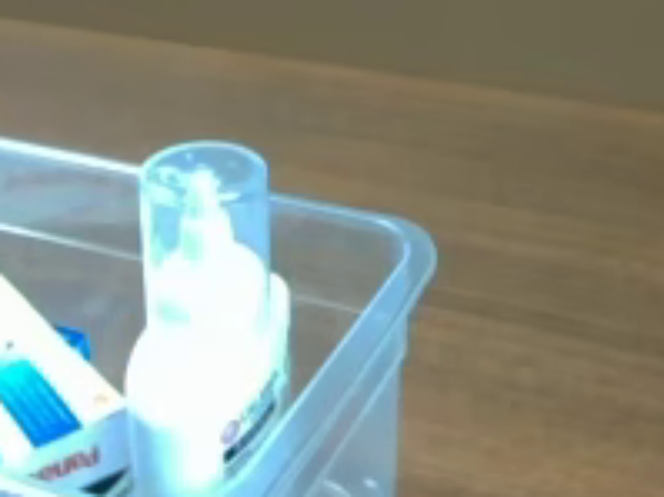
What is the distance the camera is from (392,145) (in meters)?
0.587

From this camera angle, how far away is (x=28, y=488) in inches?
9.50

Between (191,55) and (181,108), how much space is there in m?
0.079

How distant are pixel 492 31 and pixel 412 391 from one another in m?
0.293

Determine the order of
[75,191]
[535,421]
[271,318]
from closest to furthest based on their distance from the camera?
1. [271,318]
2. [75,191]
3. [535,421]

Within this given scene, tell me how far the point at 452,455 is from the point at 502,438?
0.063 feet

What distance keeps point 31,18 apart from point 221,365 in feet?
1.868

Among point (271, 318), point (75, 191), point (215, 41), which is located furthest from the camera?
point (215, 41)

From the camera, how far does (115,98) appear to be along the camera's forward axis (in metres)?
0.656

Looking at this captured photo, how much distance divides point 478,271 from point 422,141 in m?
0.130

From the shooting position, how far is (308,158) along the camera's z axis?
1.903ft

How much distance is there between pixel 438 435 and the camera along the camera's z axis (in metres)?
0.391

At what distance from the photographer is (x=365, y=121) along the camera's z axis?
61.3 cm

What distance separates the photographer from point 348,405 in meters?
0.269

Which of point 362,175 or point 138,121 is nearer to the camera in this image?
point 362,175

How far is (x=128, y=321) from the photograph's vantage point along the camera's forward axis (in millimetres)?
391

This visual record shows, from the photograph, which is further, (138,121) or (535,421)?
(138,121)

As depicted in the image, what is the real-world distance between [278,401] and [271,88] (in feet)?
1.305

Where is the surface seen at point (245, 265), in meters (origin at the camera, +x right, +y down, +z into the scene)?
(-0.020, 0.003, 0.271)

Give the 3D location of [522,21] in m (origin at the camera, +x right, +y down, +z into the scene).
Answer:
(0.112, -0.133, 0.620)

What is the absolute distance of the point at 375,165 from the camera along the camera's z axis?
56.9cm

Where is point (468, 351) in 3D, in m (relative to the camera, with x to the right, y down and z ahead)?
(0.055, 0.040, 0.431)
